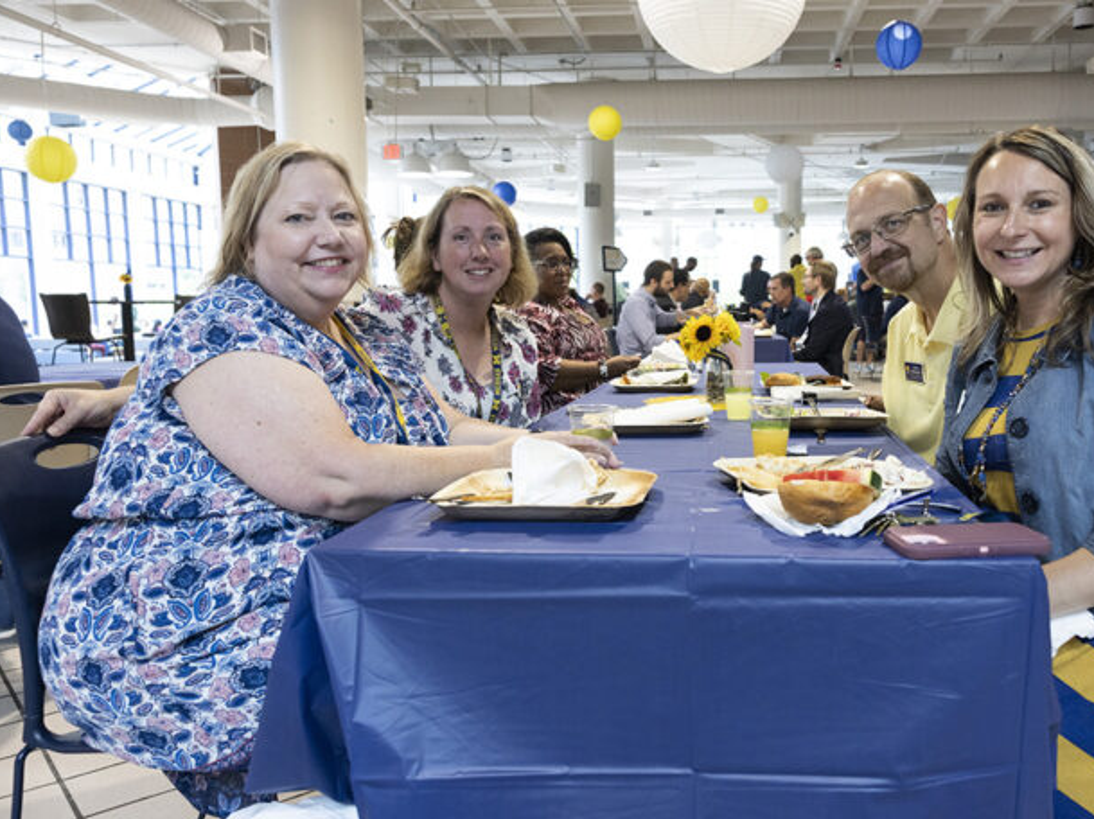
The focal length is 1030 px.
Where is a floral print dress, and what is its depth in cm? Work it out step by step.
Position in the image: (198, 546)
Edges: (108, 751), (295, 317)
Size in pixels = sqrt((295 - 108)^2 + (751 - 317)^2) = 473 px
Real size: about 60.8 cm
Depth = focal length * real size / size in pixels = 1030 * 60.8 / 473 = 132.4 cm
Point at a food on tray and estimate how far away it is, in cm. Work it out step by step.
Position in the image: (800, 464)
Edges: (715, 467), (927, 473)
Size in pixels = sqrt((927 - 715)^2 + (473 - 467)^2) = 212 px
Real size: about 29.2 cm
Depth = focal length * real size / size in pixels = 1030 * 29.2 / 212 = 141.9 cm
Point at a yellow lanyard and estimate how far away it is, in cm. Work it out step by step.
Position in the image: (370, 372)
Edges: (333, 315), (408, 440)
Size in pixels = sqrt((408 - 333)^2 + (440 - 315)^2) = 146 px
Real size: about 23.1 cm
Depth = focal length * real size / size in pixels = 1030 * 23.1 / 146 = 163.0 cm
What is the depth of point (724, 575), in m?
1.070
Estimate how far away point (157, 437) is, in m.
1.353
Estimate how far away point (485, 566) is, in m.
1.096
